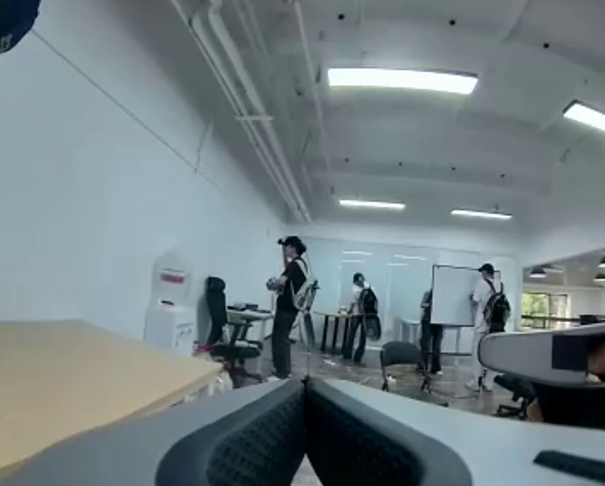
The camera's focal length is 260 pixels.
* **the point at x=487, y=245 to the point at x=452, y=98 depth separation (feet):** 5.1
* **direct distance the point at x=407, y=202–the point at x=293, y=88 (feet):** 10.5
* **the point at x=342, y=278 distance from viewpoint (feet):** 16.1
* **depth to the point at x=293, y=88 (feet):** 11.0
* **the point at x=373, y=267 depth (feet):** 16.0
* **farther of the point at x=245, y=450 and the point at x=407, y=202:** point at x=407, y=202
